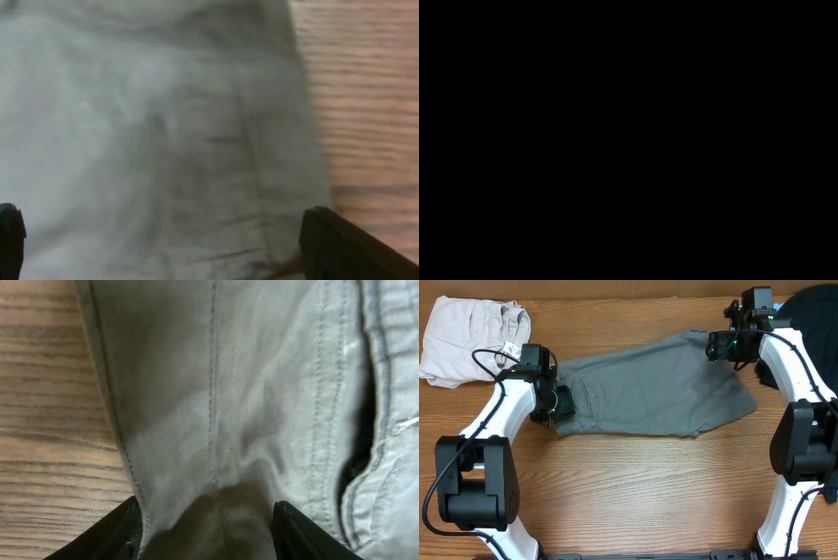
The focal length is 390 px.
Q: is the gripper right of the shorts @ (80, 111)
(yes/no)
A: Yes
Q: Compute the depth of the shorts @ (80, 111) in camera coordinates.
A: Roughly 190 mm
